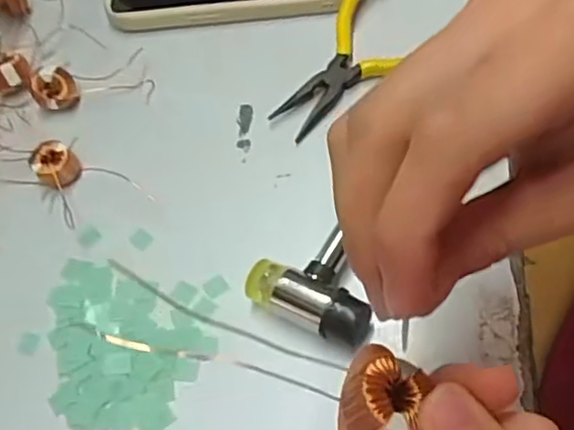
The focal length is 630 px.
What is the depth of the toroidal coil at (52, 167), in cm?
35.1
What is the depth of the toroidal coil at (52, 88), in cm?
37.2
